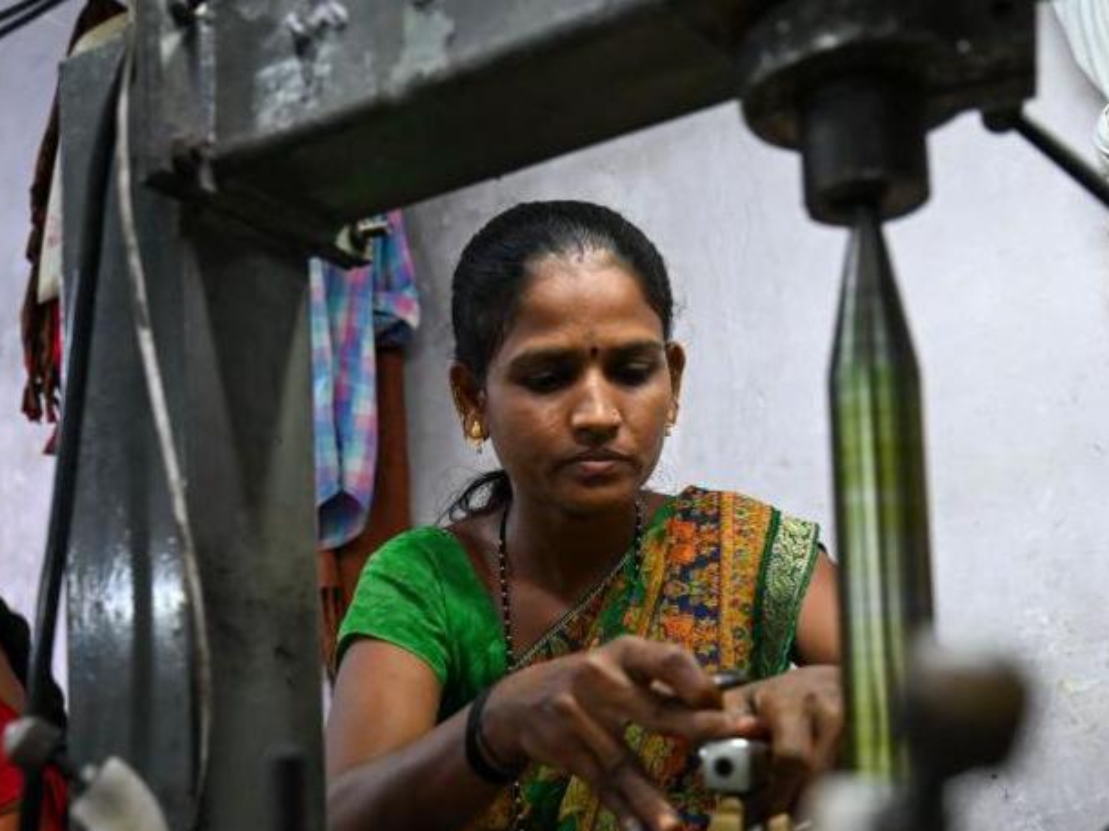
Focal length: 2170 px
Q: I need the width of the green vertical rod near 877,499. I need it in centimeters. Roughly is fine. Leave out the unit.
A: 4
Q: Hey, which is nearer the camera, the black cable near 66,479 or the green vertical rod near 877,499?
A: green vertical rod
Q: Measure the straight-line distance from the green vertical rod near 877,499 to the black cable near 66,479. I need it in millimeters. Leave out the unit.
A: 510
